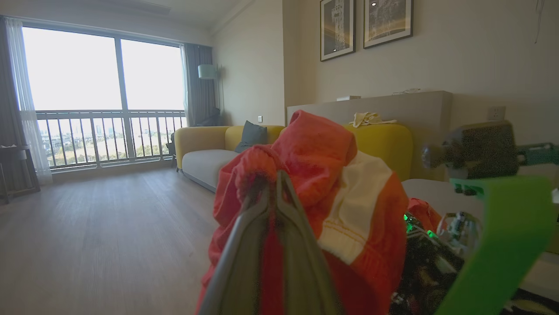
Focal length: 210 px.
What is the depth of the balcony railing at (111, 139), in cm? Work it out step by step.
True span ≈ 70.2 cm
Edges: (111, 110), (112, 163)
Apparent span = √((112 − 111)² + (163 − 110)²) = 53 px
Distance = focal length × true span ÷ apparent span = 210 × 70.2 ÷ 53 = 278.2 cm
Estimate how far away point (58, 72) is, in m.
2.394
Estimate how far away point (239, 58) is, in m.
2.843
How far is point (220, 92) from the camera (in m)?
3.340
